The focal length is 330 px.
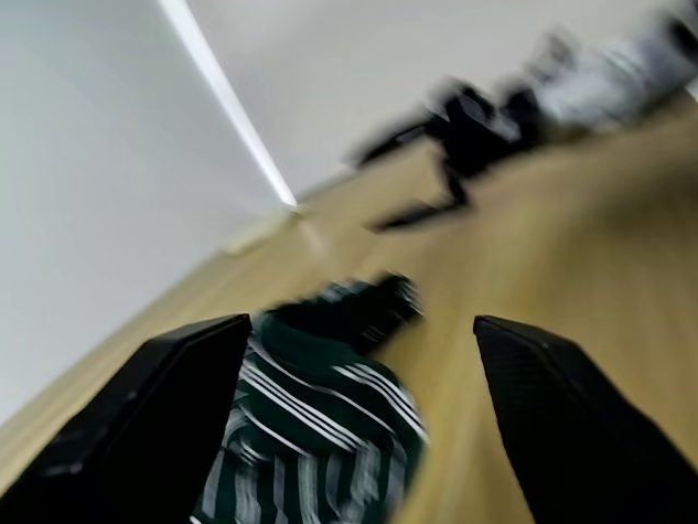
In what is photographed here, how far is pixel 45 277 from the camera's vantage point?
594 millimetres

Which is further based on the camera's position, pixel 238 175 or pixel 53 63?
pixel 238 175

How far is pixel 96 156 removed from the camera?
68.7 cm

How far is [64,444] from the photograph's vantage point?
0.157ft

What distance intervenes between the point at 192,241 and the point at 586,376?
2.855 ft

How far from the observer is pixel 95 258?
25.91 inches

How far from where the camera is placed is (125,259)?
0.701 metres

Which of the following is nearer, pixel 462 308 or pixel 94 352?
pixel 462 308

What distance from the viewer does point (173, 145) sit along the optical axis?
2.678 feet

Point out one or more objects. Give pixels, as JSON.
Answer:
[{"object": "striped cloth", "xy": [318, 416]}]

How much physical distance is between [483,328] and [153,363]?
0.080m

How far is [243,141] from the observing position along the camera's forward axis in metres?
0.965

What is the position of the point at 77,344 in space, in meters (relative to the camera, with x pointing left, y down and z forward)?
(0.502, 0.154, 0.618)

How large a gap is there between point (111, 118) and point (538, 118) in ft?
2.622

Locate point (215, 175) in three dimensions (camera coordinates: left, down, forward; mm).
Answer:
(344, -221, 887)

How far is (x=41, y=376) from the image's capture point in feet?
1.879

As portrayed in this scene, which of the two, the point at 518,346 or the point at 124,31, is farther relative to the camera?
the point at 124,31

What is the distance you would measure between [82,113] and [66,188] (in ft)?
0.523
